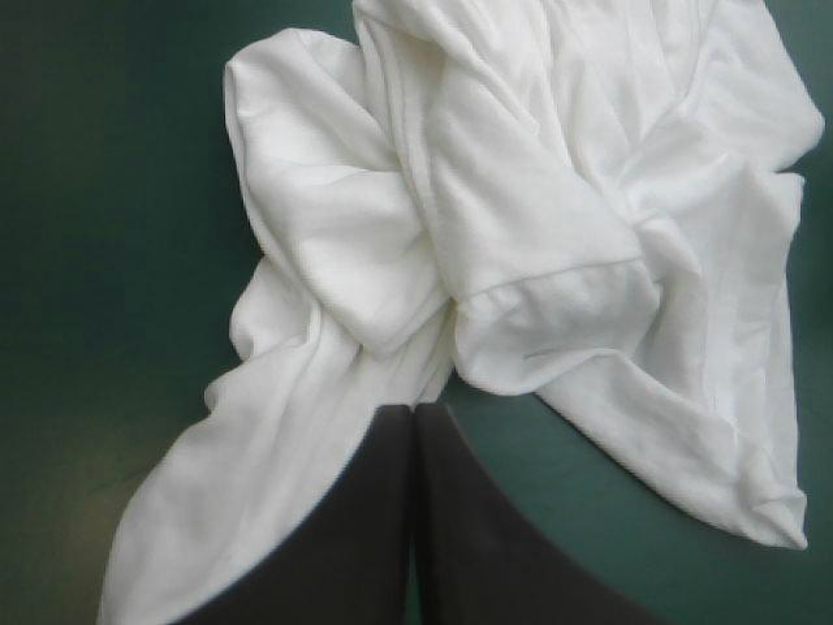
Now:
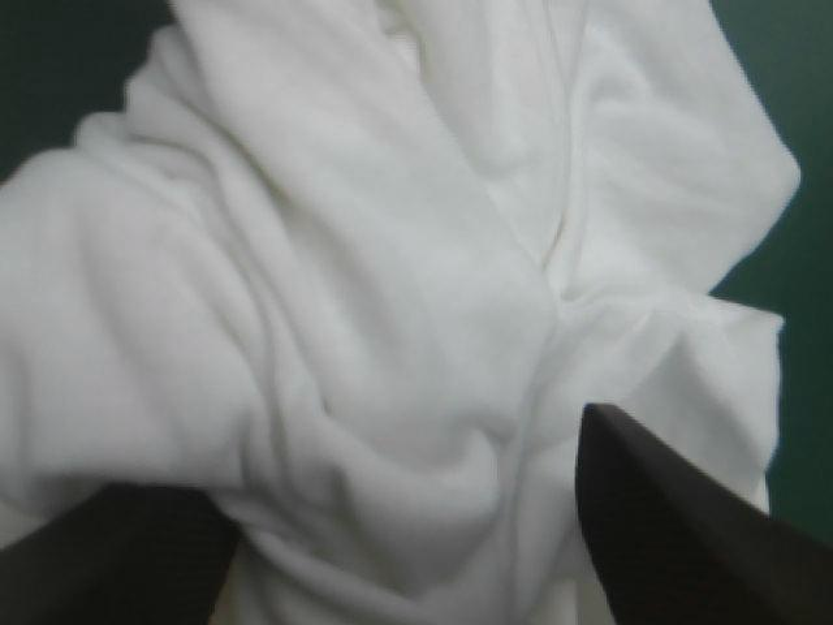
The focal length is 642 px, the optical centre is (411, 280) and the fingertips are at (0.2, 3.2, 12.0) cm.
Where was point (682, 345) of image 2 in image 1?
[746, 172]
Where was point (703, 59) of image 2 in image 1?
[772, 53]
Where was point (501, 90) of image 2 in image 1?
out of view
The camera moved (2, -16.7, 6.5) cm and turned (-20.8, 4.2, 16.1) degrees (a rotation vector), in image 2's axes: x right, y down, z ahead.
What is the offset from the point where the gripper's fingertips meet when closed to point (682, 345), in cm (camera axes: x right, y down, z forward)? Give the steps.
Match in image 1: (746, 172)
Lens distortion: small
With the camera's turn undone = (746, 172) rotated by (20.8, -4.2, -16.1) degrees = (655, -185)
Disparity in y = -185 - 345 = -530 px
Pixels from centre = -185 - 280 = -465 px
Depth = (focal length · move down - pixels from centre · move ahead) / disparity = (642 · (-16.7) - (-465) · 6.5) / (-530) = (-10721.4 - (-3022.5)) / (-530) = -7698.9 / (-530) = 14.5 cm
Right of the camera = (x - centre x) · depth / focal length = (682 - 411) · 14.5 / 642 = 6.1 cm
Down from the camera = (y - centre y) · depth / focal length = (345 - 280) · 14.5 / 642 = 1.5 cm
Offset = (right, down, depth) - fingertips = (6.1, 1.5, 14.5) - (0.2, 3.2, 12.0) = (5.9, -1.7, 2.5) cm
If I closed now, would that point be between the fingertips? no
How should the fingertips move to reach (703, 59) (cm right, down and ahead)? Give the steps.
Match in image 1: (772, 53)
Lens distortion: small
With the camera's turn undone = (772, 53) rotated by (20.8, -4.2, -16.1) degrees = (668, -362)
Disparity in y = -362 - 59 = -421 px
Pixels from centre = -362 - 280 = -642 px
Depth = (focal length · move down - pixels from centre · move ahead) / disparity = (642 · (-16.7) - (-642) · 6.5) / (-421) = (-10721.4 - (-4173)) / (-421) = -6548.4 / (-421) = 15.6 cm
Right of the camera = (x - centre x) · depth / focal length = (703 - 411) · 15.6 / 642 = 7.1 cm
Down from the camera = (y - centre y) · depth / focal length = (59 - 280) · 15.6 / 642 = -5.4 cm
Offset = (right, down, depth) - fingertips = (7.1, -5.4, 15.6) - (0.2, 3.2, 12.0) = (6.9, -8.6, 3.6) cm
If I closed now, would that point be between the fingertips? no
